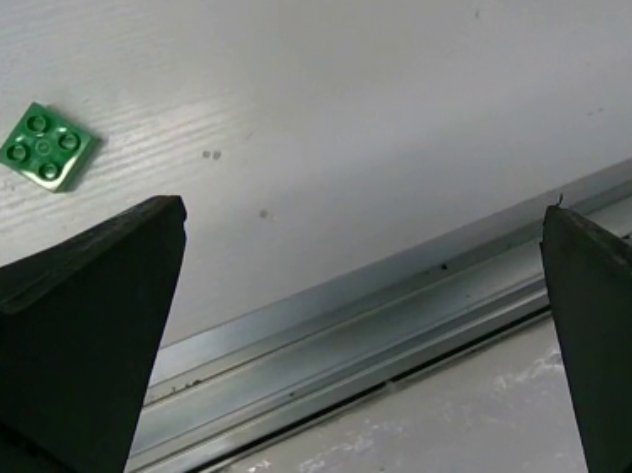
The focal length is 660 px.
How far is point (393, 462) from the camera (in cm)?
34.5
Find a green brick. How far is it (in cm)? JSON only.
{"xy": [46, 148], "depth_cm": 30.4}
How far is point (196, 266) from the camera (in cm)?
33.4
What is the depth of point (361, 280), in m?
0.355
